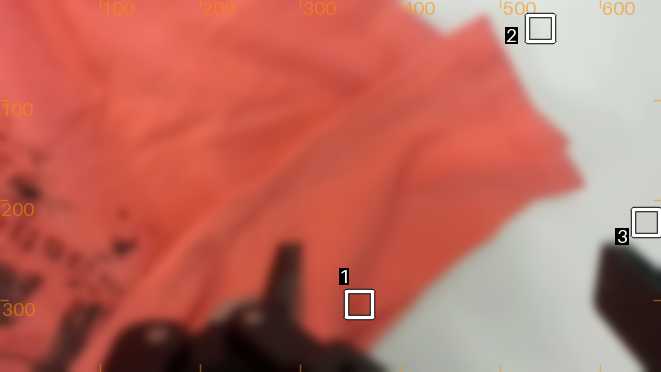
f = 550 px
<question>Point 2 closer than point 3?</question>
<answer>yes</answer>
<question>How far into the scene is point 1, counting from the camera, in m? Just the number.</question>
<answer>0.286</answer>
